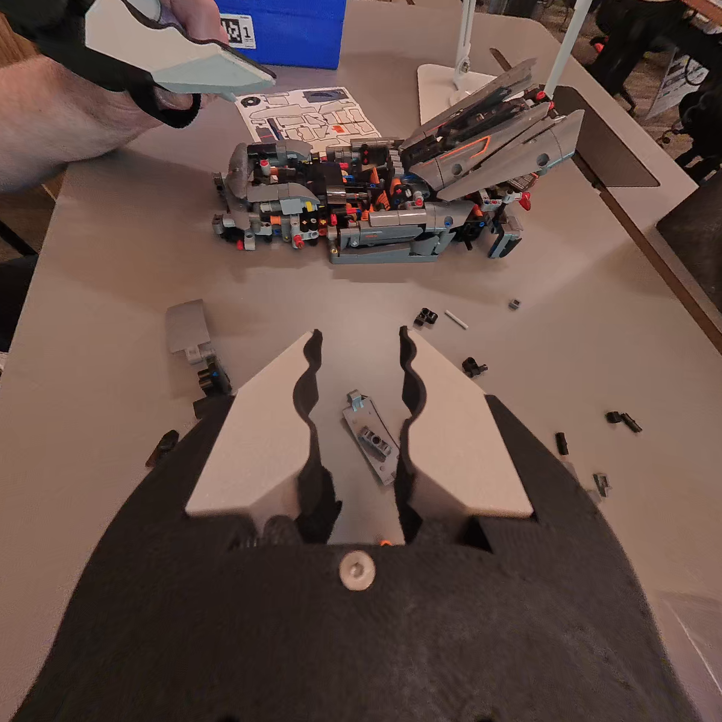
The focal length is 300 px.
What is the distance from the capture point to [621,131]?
0.46m

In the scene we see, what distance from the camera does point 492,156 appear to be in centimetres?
23.2

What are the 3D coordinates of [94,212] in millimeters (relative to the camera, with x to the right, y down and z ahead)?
(-234, -130, 265)

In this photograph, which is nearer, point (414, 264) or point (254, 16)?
point (414, 264)

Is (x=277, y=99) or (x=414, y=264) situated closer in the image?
(x=414, y=264)

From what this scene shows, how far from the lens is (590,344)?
0.27 m

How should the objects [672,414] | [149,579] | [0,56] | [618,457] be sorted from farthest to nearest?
[0,56], [672,414], [618,457], [149,579]

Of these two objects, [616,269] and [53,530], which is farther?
[616,269]

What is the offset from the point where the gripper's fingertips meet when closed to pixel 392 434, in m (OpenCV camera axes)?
(0.022, 0.067, 0.061)

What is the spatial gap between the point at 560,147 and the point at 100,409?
362 mm

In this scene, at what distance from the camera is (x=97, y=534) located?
0.550 feet

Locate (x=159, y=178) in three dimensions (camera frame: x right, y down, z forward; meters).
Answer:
(-0.195, -0.177, 0.293)

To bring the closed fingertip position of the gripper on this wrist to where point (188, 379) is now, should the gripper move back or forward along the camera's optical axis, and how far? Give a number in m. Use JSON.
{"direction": "forward", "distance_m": 0.060}

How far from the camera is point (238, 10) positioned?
36.0 centimetres

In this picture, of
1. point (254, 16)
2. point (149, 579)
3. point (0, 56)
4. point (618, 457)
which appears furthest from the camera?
point (0, 56)

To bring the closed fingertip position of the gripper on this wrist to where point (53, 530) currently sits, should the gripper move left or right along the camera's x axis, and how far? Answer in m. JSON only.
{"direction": "left", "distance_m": 0.169}

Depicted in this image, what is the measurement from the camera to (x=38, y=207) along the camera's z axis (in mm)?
1248

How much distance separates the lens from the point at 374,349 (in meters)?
0.24

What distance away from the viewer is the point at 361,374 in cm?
23.1

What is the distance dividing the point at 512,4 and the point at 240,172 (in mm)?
3569

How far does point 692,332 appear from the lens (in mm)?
296

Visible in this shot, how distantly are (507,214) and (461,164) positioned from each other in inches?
3.07

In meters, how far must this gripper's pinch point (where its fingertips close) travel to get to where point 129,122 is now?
0.28

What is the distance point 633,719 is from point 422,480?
0.134 feet

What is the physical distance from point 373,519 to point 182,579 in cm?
15.9

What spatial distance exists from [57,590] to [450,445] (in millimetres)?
217

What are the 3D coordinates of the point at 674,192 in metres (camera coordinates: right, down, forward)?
(0.418, -0.224, 0.404)
